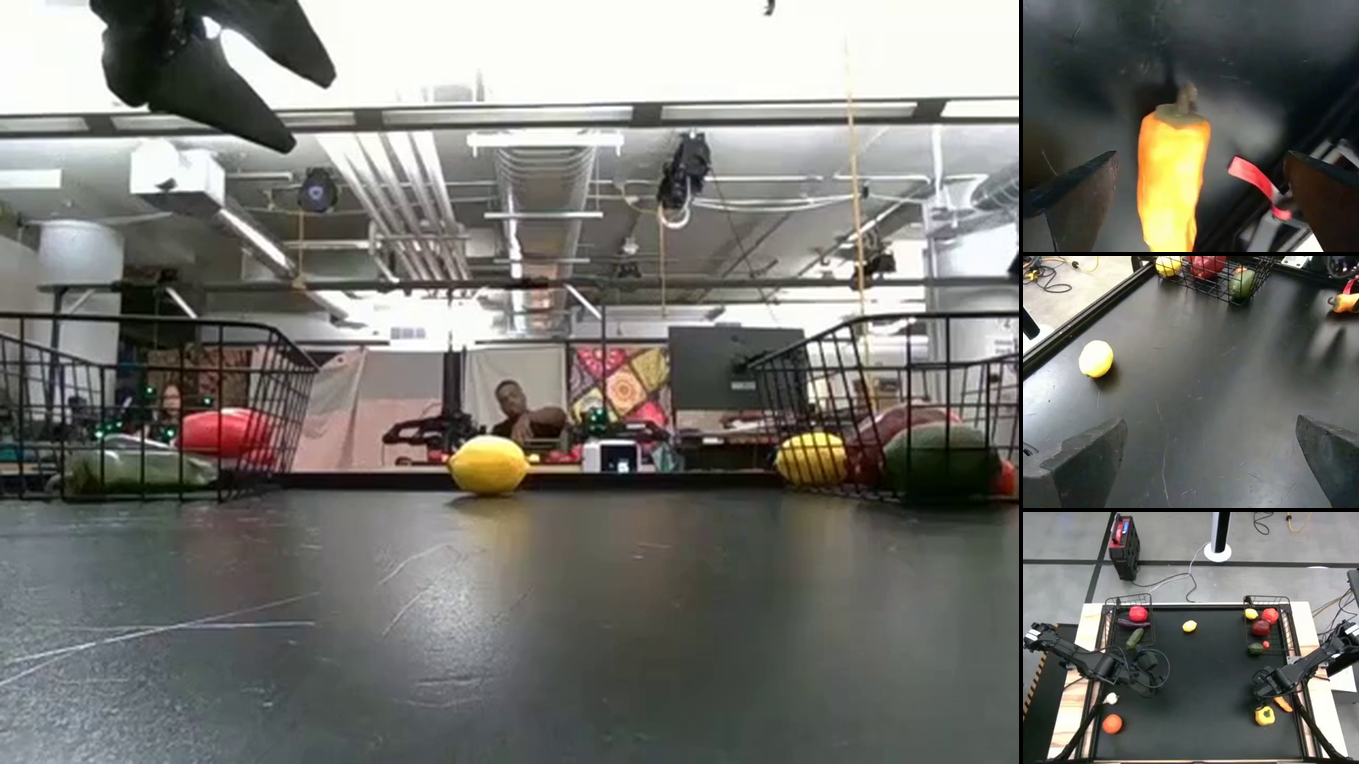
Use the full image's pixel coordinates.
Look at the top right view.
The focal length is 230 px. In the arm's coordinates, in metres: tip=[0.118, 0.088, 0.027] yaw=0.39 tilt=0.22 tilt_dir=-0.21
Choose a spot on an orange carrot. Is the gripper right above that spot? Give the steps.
Orange carrot: at (1171, 178)
Going straight down, the gripper lands at: (1203, 153)
Offset right in the image ≈ -0.017 m
Offset up in the image ≈ -0.012 m
Image right, in the arm's axes = (cos(yaw), sin(yaw)) = (cos(0.39), sin(0.39)) = (0.925, 0.380)
Image up, in the arm's axes = (-sin(yaw), cos(yaw)) = (-0.380, 0.925)
Move = offset right × image right + offset up × image up = -0.017 × (0.925, 0.380) + (-0.012) × (-0.380, 0.925) = (-0.011, -0.018) m
New position = tip + move = (0.118, 0.088) + (-0.011, -0.018) = (0.107, 0.070) m
Distance to move = √((-0.011)² + (-0.018)²) = 0.021 m
Lined up (within 0.02 m)? 0.021 ≥ 0.02, so no
